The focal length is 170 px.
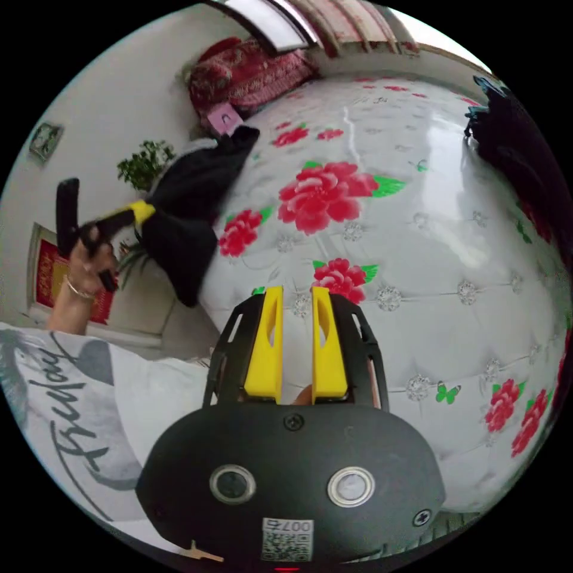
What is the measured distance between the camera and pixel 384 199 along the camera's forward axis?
0.217m

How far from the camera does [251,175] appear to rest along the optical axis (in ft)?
1.311

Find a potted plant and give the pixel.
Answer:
(144, 164)

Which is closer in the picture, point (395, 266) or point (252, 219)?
point (395, 266)

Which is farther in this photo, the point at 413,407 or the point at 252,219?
the point at 252,219

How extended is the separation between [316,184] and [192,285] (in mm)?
343

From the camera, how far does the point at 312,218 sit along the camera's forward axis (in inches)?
10.40

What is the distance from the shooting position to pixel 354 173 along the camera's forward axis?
0.838 feet

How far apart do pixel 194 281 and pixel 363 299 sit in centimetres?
34.4

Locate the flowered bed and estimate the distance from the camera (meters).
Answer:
(417, 238), 0.181 meters

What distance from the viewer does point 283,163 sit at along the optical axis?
35.5cm

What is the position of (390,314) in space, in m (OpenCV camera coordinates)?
(0.124, 0.027, 0.177)

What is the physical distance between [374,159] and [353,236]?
0.204 metres

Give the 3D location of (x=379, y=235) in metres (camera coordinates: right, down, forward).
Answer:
(0.130, -0.080, 0.207)

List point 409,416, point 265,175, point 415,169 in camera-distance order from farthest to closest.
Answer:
point 265,175 → point 415,169 → point 409,416

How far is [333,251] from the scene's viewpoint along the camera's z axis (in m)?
0.231

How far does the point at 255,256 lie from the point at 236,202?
20.4 cm

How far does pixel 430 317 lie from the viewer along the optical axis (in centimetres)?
15.2

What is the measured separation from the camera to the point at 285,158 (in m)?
0.361
